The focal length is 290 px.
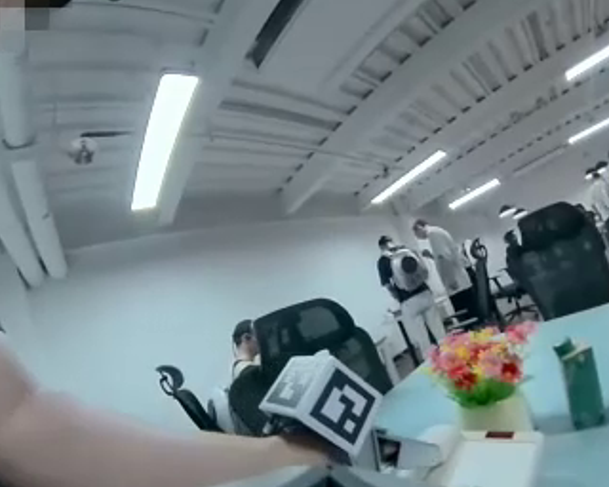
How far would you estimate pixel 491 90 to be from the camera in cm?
338.9

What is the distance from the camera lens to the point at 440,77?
8.157ft

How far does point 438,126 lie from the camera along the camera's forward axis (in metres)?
3.941

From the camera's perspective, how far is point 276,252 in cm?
361.1

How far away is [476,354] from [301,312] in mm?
564

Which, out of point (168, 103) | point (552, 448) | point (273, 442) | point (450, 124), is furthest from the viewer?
point (450, 124)

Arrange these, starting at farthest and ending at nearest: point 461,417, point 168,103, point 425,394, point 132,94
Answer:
point 132,94 → point 168,103 → point 425,394 → point 461,417

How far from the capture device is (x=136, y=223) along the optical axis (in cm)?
294.4

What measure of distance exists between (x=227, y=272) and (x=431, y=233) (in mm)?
2196

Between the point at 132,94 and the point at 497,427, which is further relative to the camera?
the point at 132,94

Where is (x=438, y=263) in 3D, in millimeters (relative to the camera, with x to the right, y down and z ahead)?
(1318, 157, 2673)

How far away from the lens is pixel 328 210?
14.356 feet

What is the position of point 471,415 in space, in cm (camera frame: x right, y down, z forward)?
(24.1, 23.8, 32.1)

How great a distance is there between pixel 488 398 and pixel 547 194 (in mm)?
5576

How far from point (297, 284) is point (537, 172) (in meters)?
4.567

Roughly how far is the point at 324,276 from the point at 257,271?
90.6 centimetres

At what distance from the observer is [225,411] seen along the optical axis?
1.609 meters

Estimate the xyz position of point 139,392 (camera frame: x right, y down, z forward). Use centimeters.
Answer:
(-154.9, 127.3, 222.4)

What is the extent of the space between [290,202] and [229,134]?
1333mm

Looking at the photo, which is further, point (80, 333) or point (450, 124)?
point (450, 124)

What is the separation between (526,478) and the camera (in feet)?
0.546

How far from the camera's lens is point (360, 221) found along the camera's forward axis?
4.594 metres
